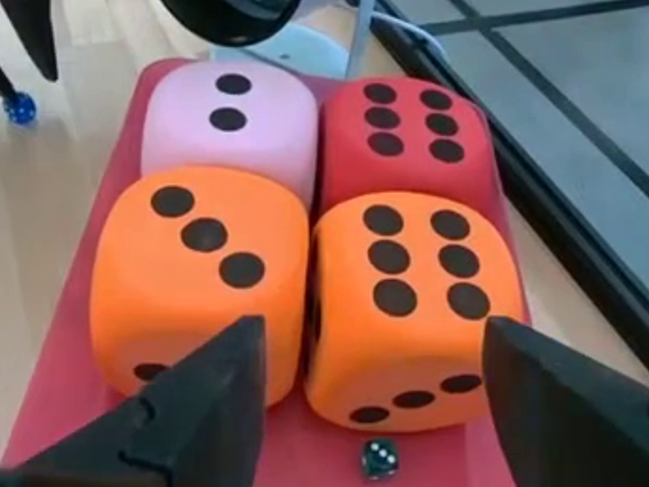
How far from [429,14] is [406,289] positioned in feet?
6.898

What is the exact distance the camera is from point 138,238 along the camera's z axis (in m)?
0.229

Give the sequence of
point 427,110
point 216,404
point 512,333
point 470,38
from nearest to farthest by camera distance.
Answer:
point 216,404 → point 512,333 → point 427,110 → point 470,38

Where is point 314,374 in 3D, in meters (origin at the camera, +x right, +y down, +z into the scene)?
(-0.004, 0.053, 0.247)

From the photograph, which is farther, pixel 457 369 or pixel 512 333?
pixel 457 369

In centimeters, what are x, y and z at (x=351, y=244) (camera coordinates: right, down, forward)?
(1.1, 0.0, 24.3)

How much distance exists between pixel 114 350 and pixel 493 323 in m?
0.158

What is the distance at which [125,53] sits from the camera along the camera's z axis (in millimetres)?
430

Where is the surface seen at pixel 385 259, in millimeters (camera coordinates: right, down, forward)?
(24, 6, 239)

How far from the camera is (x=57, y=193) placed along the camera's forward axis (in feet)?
1.121

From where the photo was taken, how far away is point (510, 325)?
100 millimetres

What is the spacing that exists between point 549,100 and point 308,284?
187.4 centimetres

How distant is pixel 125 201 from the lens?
24.0 cm

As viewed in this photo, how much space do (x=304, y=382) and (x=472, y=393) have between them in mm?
69

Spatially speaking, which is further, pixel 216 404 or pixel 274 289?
pixel 274 289

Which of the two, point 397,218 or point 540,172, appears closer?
point 397,218

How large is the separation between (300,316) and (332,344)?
1.8 centimetres

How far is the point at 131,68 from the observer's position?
420 mm

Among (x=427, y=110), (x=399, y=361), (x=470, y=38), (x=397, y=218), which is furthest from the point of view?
(x=470, y=38)

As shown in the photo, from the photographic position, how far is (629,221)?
163.4cm

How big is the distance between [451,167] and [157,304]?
0.481 ft

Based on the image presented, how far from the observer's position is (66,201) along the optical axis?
33.9 centimetres

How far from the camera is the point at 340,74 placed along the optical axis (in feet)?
1.413
